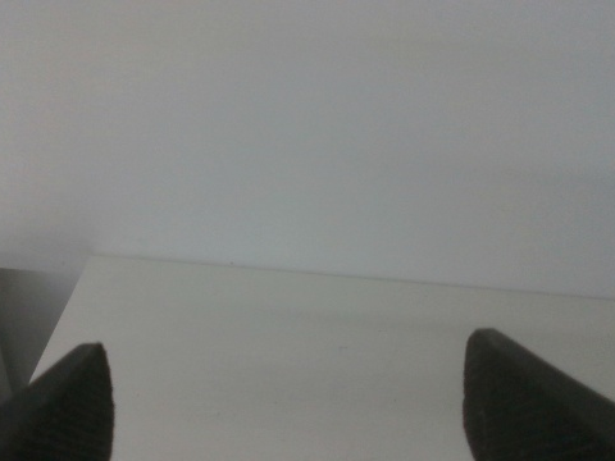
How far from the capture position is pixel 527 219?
671 millimetres

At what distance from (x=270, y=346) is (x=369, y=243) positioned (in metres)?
0.17

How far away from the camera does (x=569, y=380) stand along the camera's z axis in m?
0.09

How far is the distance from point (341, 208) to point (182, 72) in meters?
0.22

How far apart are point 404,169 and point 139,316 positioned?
32.3 cm

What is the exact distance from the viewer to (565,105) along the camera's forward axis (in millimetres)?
603

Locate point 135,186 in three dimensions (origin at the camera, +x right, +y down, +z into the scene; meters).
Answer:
(-0.188, -0.048, 0.624)

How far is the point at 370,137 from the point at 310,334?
0.706 ft

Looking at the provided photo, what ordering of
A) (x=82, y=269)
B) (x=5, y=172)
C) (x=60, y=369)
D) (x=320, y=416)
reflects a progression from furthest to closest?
(x=82, y=269) → (x=5, y=172) → (x=320, y=416) → (x=60, y=369)

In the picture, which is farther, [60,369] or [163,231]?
[163,231]

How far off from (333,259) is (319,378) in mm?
167

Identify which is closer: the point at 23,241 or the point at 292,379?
the point at 292,379

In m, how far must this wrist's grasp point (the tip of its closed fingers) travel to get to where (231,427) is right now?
0.41

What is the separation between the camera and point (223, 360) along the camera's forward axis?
0.57 m

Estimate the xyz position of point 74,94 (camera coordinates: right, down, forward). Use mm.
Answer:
(-231, -136, 568)

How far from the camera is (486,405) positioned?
11.1 centimetres

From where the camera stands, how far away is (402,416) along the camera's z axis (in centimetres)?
53.4

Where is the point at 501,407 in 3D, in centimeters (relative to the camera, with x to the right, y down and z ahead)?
(3.4, 3.1, 10.4)

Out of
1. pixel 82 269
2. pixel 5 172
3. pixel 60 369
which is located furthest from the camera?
pixel 82 269

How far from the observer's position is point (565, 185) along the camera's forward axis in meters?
0.65

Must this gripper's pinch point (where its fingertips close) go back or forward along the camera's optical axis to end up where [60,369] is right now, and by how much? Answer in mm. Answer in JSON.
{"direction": "back", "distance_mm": 19}

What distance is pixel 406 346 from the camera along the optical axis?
2.003 feet

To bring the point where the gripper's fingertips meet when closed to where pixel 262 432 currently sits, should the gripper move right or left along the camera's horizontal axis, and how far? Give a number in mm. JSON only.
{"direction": "left", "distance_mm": 37}

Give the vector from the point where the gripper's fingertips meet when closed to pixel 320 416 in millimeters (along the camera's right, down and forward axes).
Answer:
(15, 136, 404)

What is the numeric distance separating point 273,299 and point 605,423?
57.7 centimetres

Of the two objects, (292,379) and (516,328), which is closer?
(292,379)

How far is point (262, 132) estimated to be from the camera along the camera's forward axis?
0.60m
